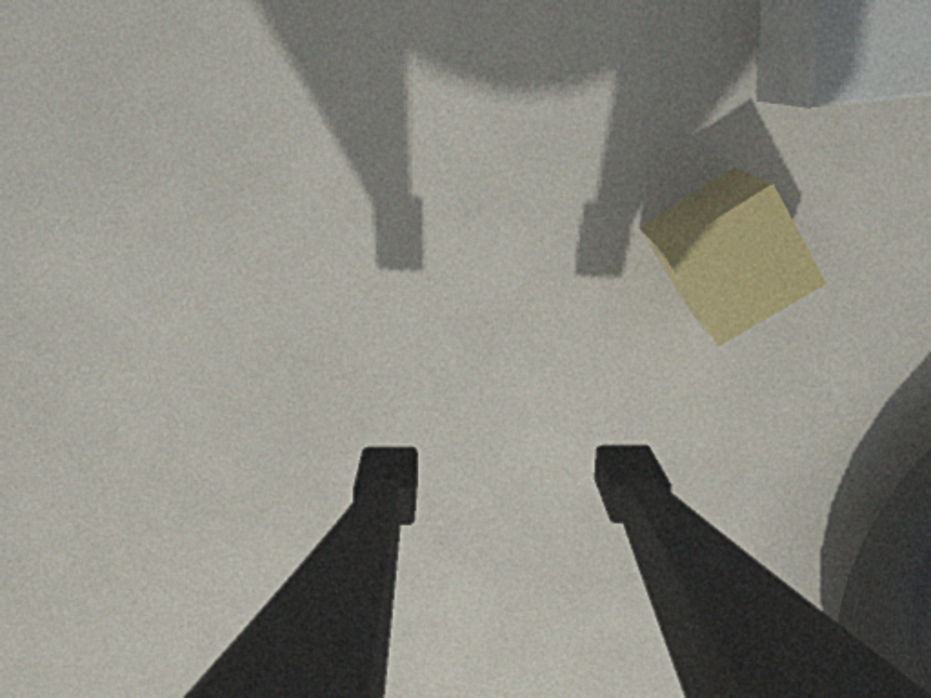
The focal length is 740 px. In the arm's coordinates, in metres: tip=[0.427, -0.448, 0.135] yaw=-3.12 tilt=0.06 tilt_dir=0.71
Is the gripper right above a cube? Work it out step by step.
Cube: pixel (733, 253)
Where the gripper would land: (501, 364)
Error right in the image ~ 0.044 m
Error up in the image ~ 0.032 m
Image right, in the arm's axes = (cos(yaw), sin(yaw)) = (cos(-3.12), sin(-3.12)) = (-1.000, -0.022)
Image up, in the arm's axes = (-sin(yaw), cos(yaw)) = (0.022, -1.000)
Move = error right * image right + error up * image up = 0.044 * (-1.000, -0.022) + 0.032 * (0.022, -1.000) = (-0.043, -0.033) m
Target = tip + move = (0.427, -0.448) + (-0.043, -0.033) = (0.384, -0.481) m
Length of the move = sqrt((-0.043)**2 + (-0.033)**2) = 0.054 m
Lined up (within 0.02 m)? 0.054 >= 0.02, so no
